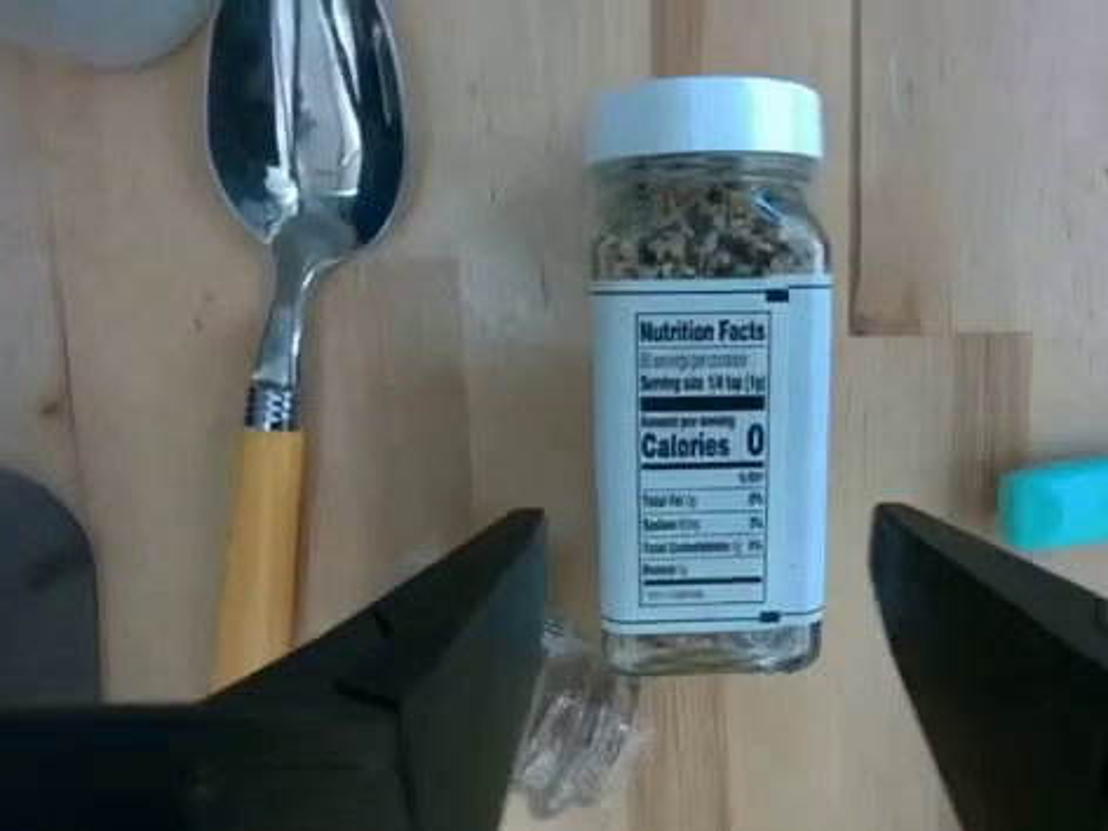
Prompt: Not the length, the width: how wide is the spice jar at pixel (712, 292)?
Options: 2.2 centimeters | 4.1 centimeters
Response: 4.1 centimeters

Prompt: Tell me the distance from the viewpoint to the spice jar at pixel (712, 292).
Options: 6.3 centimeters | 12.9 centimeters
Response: 12.9 centimeters

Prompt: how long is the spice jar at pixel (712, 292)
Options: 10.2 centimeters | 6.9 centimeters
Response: 10.2 centimeters

